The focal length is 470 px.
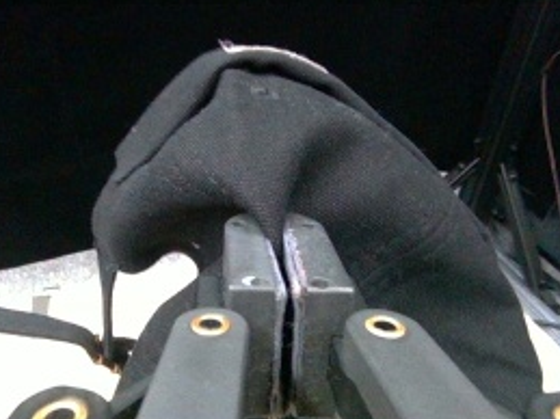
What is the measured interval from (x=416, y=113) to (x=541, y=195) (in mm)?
441

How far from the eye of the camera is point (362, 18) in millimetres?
1129

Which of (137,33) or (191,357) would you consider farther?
(137,33)

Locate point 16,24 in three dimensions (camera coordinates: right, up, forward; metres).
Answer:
(-0.516, 0.363, 0.863)

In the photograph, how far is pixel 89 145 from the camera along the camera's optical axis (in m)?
1.070

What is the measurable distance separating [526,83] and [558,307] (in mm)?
633

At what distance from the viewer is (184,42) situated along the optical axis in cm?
100.9

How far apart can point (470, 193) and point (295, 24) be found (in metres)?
0.789

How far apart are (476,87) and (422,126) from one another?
171 millimetres

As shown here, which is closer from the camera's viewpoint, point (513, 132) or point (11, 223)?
point (11, 223)

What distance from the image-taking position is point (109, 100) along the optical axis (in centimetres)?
102.4

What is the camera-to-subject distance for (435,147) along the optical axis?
58.03 inches

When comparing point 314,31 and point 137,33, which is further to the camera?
point 314,31

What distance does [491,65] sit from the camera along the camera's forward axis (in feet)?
4.405

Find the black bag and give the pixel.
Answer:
[273,158]

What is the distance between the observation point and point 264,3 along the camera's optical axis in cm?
102.4

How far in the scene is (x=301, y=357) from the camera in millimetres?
81

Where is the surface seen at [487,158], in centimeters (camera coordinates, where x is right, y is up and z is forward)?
(58.8, 14.6, 143.0)
